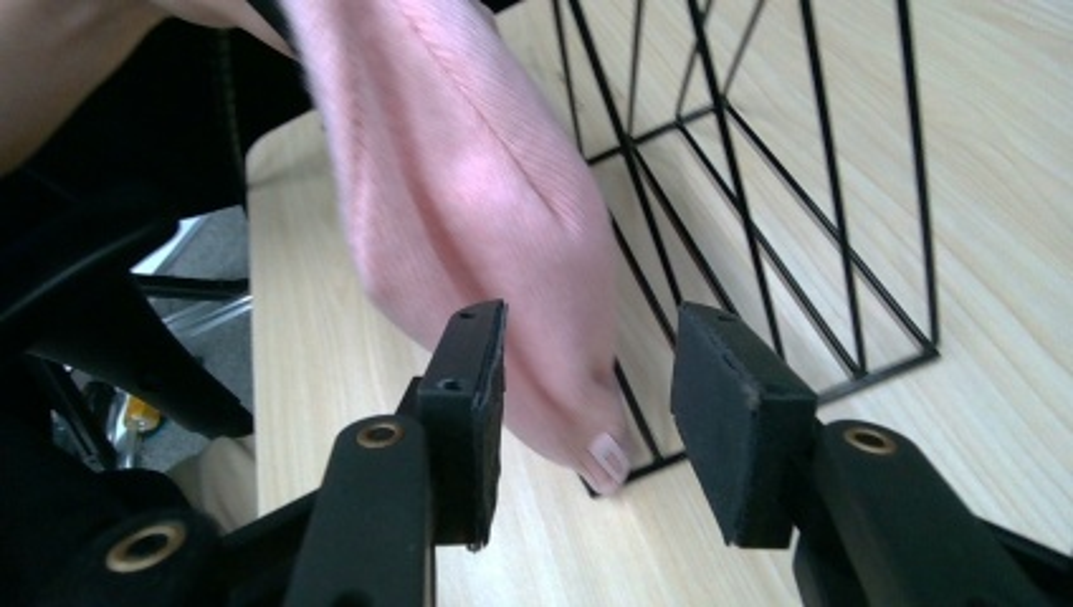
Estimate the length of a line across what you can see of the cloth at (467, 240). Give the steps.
True size ≈ 6.6 cm
Edge pixels: (361, 270), (603, 204)
Apparent size = √((603 − 361)² + (270 − 204)²) = 251 px
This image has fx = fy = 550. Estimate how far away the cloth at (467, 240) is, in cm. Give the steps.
Distance = focal length × true size ÷ apparent size = 550 × 6.6 ÷ 251 = 14.5 cm
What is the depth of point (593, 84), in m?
0.377
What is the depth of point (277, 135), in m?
0.468
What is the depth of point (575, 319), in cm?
16.4
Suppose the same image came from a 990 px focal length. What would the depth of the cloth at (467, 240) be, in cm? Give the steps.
Distance = focal length × true size ÷ apparent size = 990 × 6.6 ÷ 251 = 26.0 cm
